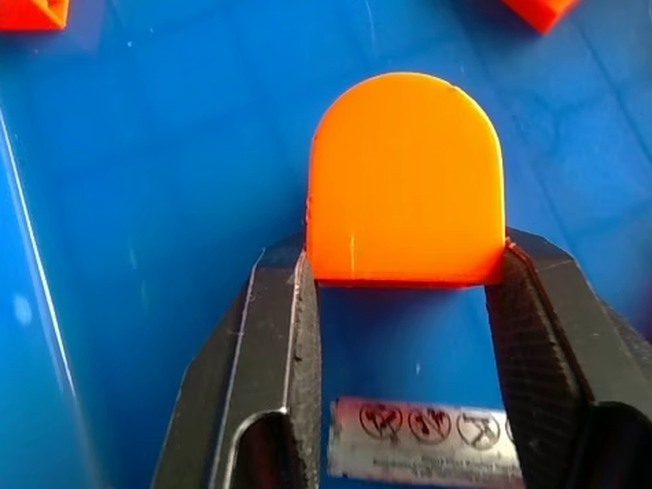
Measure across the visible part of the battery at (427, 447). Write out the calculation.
True span ≈ 1.4 cm
Opposite edges: (424, 485), (432, 405)
Span in pixels = √((432 - 424)² + (485 - 405)²) = 80 px
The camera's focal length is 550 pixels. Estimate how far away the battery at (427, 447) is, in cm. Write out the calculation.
Depth = focal length · true span / span in pixels = 550 · 1.4 / 80 = 9.6 cm
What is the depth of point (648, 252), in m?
0.11
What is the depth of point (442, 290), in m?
0.11
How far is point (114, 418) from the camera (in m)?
0.11
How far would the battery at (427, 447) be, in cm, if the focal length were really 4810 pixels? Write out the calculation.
Depth = focal length · true span / span in pixels = 4810 · 1.4 / 80 = 84.2 cm
